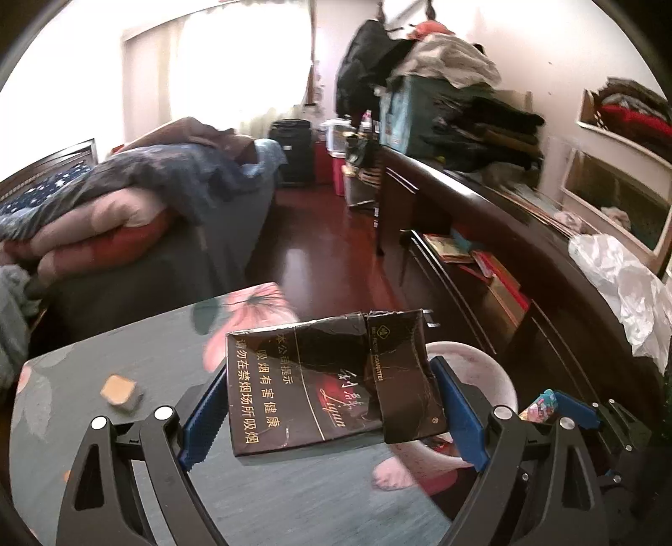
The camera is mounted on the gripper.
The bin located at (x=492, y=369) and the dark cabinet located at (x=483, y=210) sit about 0.333 m from each other.
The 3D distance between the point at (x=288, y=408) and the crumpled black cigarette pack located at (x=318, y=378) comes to 0.017 m.
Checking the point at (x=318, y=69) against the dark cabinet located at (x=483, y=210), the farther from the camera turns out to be the point at (x=318, y=69).
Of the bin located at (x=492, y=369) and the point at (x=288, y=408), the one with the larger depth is the bin located at (x=492, y=369).
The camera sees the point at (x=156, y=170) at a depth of 0.384 m.
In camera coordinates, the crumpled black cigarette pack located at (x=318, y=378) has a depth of 0.095 m.
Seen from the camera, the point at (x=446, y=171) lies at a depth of 0.652 m.
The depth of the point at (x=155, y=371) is 0.258 m.
